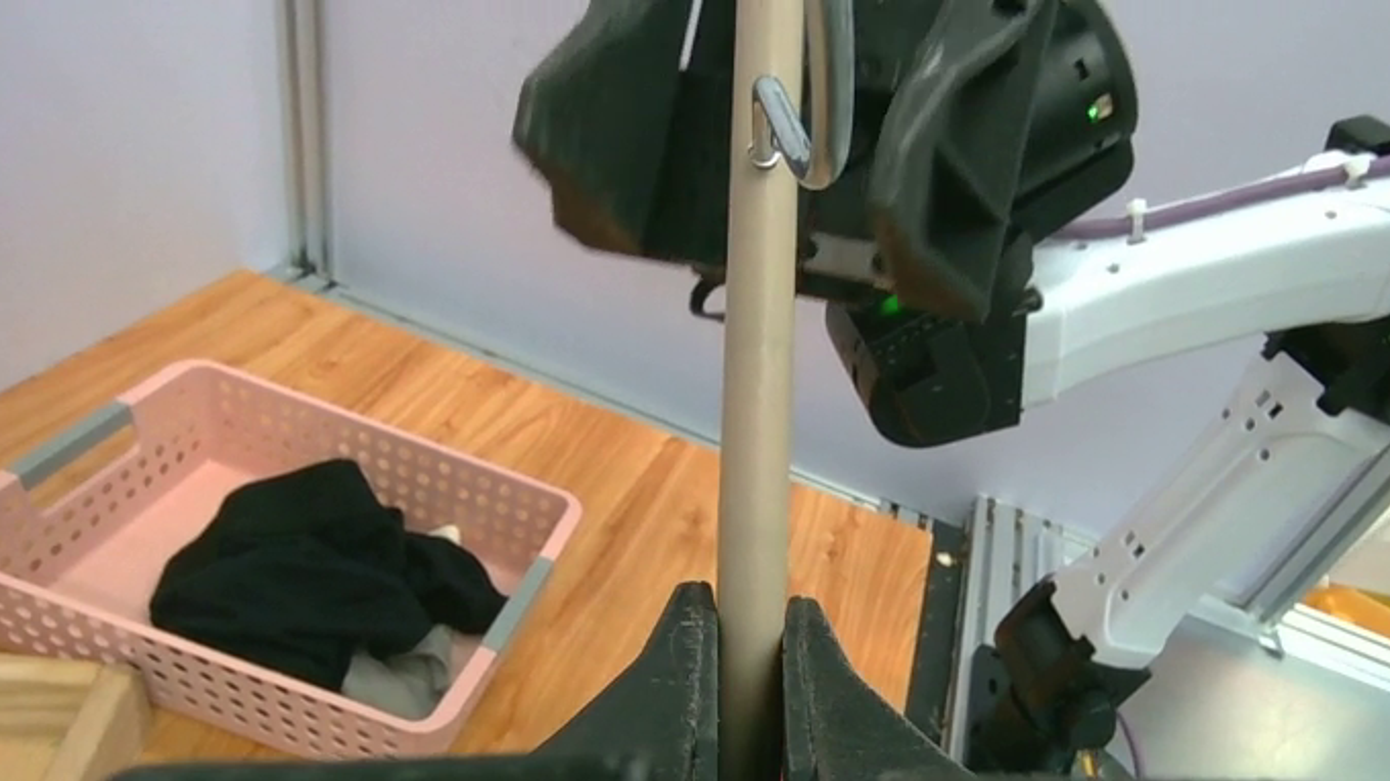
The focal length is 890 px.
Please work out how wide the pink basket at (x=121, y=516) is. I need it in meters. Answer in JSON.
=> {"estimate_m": 0.296}
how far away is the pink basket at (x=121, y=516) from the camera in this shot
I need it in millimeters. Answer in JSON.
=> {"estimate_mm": 572}
